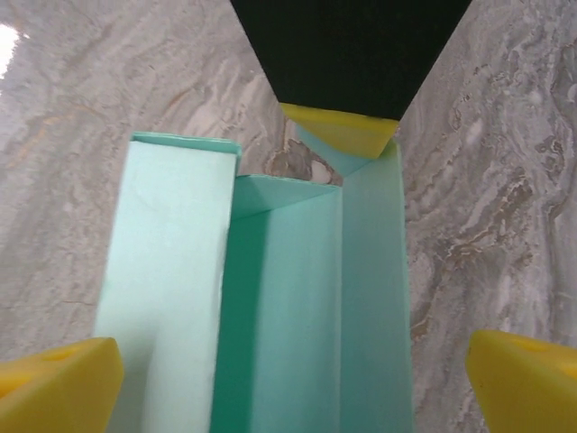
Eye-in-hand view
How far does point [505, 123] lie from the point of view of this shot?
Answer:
Somewhere near 36 centimetres.
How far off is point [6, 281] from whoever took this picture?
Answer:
The depth is 19 centimetres.
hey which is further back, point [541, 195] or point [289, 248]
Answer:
Point [541, 195] sits farther back.
